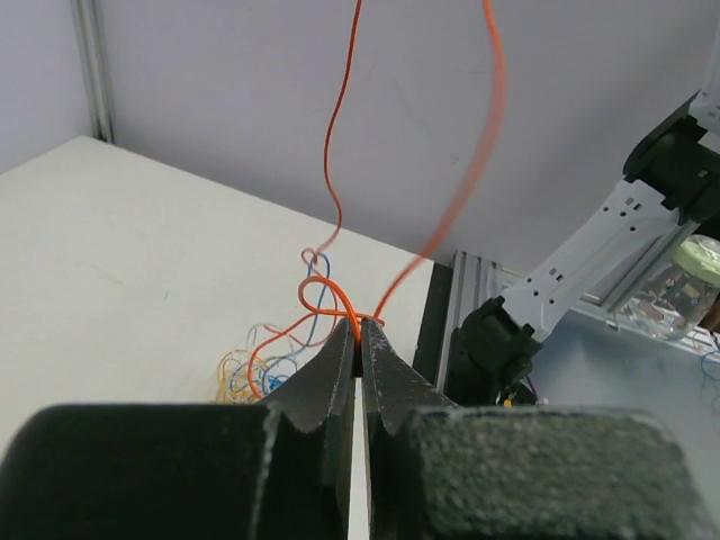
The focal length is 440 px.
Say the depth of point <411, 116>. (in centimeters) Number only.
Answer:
69.9
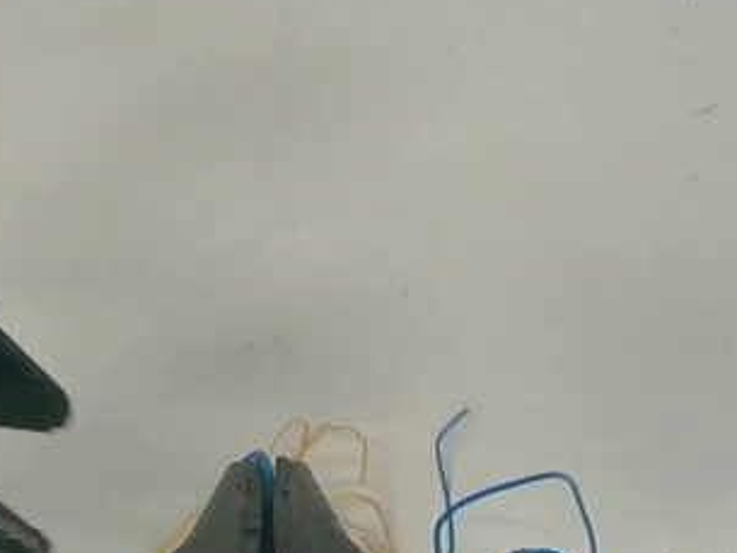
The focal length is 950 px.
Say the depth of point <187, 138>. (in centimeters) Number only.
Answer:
56.4
